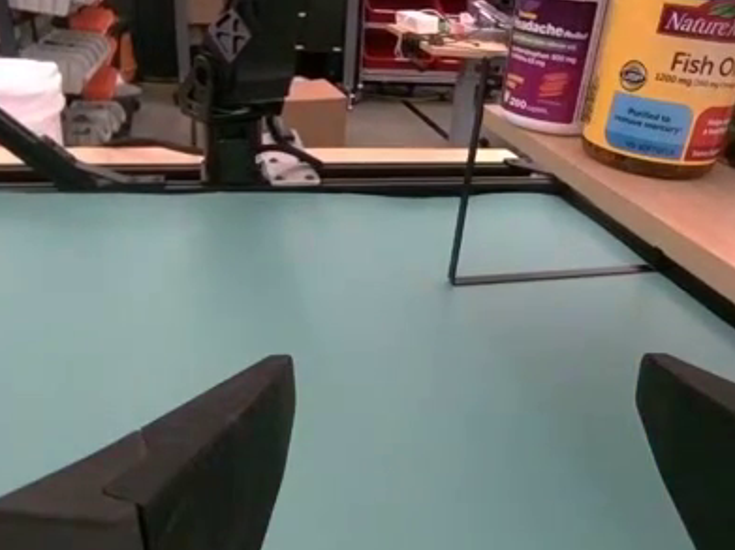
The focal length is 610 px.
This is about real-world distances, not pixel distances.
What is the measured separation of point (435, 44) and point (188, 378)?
2.248 m

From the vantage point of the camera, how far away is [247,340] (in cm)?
40.2

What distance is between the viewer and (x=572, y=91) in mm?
348

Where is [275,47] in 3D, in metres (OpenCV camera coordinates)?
(-0.079, -0.197, 0.529)

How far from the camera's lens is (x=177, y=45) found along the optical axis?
407.5 cm

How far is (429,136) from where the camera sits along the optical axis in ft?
11.058

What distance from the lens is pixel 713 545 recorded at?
8.2cm

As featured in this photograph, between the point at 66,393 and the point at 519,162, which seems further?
the point at 519,162

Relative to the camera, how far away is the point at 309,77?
3.569 meters

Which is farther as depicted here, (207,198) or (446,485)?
(207,198)

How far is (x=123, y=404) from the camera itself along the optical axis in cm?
34.2

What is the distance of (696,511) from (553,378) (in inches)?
12.40

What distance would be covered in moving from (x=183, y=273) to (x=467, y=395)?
0.235 metres

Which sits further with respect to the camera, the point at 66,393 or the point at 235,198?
the point at 235,198

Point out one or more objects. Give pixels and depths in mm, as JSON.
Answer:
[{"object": "Nature Made Fish Oil bottle", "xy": [681, 47], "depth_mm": 273}]

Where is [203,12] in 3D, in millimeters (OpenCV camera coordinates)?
(-1069, -1736, 4044)

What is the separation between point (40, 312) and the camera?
1.351ft

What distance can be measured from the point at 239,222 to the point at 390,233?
0.136 meters
